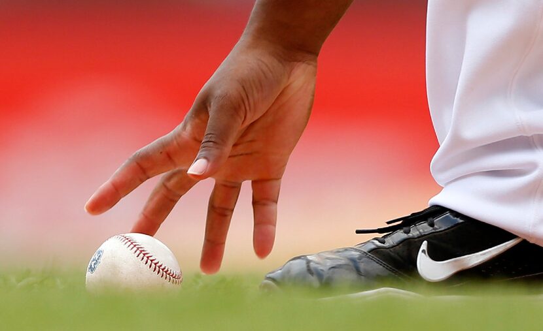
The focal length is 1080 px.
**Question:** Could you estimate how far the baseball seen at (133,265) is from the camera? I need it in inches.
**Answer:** From the viewpoint of this photo, the baseball seen at (133,265) is 33.2in away.

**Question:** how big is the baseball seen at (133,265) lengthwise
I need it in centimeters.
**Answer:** The longest side of the baseball seen at (133,265) is approximately 7.1cm.

